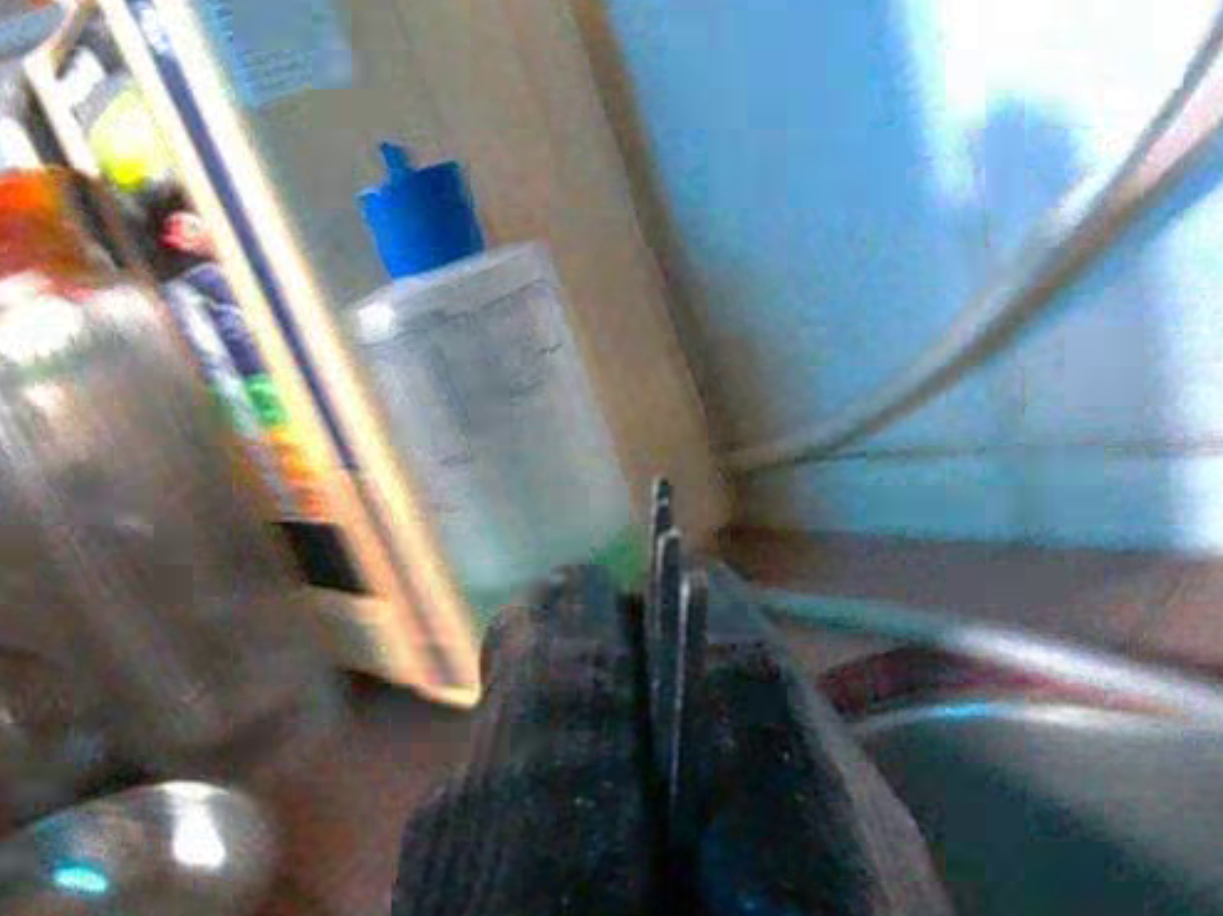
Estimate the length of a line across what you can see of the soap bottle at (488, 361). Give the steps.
Actual span ≈ 6.1 cm
Opposite edges: (380, 400), (571, 332)
Span in pixels = √((571 − 380)² + (400 − 332)²) = 203 px
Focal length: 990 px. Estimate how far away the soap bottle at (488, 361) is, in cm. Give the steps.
Distance = focal length × actual span / span in pixels = 990 × 6.1 / 203 = 29.7 cm
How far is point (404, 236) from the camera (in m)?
0.284
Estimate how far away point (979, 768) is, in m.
0.323
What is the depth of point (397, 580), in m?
0.364
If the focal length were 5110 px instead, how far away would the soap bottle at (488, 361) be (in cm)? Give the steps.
Distance = focal length × actual span / span in pixels = 5110 × 6.1 / 203 = 153.6 cm
